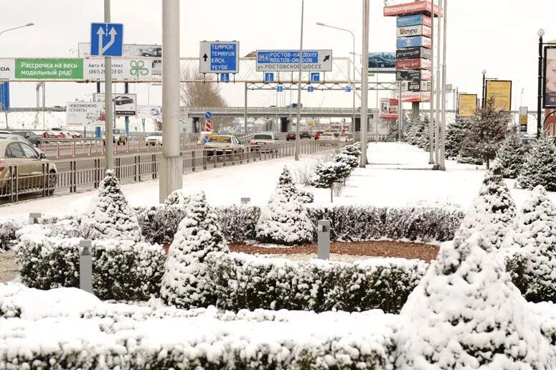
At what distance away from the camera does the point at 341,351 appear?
14.1 feet

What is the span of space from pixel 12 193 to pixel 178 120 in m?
9.99

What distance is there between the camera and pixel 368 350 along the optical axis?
4.33 m

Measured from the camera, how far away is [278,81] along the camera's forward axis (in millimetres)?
72947

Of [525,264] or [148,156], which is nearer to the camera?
[525,264]

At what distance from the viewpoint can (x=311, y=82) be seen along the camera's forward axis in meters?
73.0

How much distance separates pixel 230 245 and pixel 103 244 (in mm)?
3462

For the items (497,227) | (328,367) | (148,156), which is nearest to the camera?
(328,367)

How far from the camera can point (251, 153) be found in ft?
150

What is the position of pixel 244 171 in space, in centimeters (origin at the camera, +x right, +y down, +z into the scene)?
(-150, -59, 3363)

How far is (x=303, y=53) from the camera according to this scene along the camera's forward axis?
6560 centimetres

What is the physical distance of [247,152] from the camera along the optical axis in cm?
4482

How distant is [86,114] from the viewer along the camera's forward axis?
55.3 meters

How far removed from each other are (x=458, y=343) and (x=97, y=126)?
2157 inches

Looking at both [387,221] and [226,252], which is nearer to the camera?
[226,252]

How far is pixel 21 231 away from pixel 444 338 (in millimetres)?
7529

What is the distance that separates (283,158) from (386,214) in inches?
1519

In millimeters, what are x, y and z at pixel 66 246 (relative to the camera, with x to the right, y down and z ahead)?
(-2341, 679, 8300)

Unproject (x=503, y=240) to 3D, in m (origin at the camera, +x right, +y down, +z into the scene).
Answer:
(2.49, 0.61, 8.48)

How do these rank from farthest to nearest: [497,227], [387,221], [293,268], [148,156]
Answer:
[148,156] > [387,221] > [497,227] > [293,268]

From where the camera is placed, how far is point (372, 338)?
4460 millimetres

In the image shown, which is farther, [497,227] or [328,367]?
[497,227]

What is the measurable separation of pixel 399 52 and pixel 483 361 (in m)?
66.8
